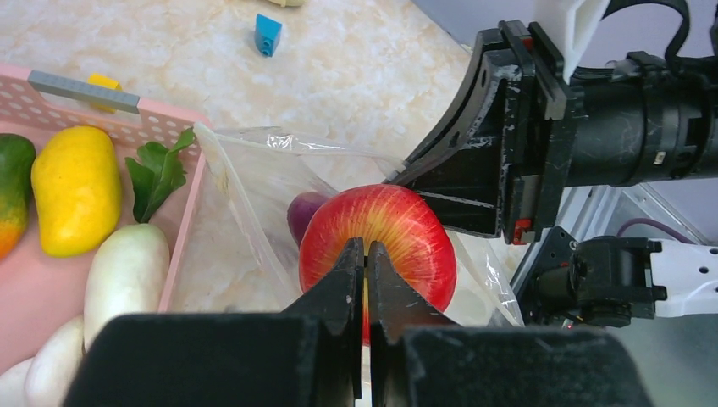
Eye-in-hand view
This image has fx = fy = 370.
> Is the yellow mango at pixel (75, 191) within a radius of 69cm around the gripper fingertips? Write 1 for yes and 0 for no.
1
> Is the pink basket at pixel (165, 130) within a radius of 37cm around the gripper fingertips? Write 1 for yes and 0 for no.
1
